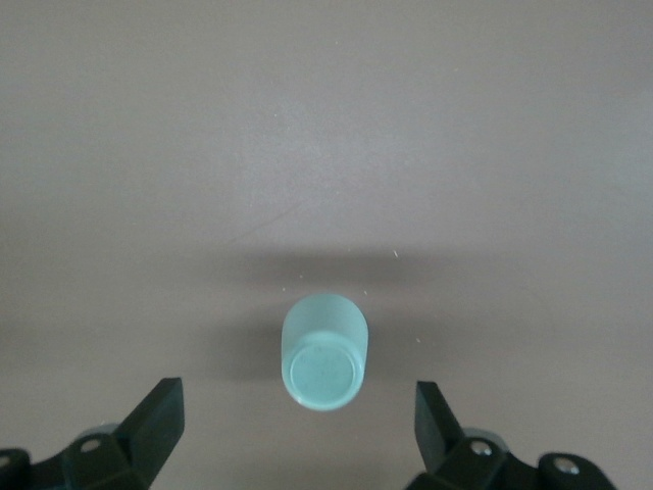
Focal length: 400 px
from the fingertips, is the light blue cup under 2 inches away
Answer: no
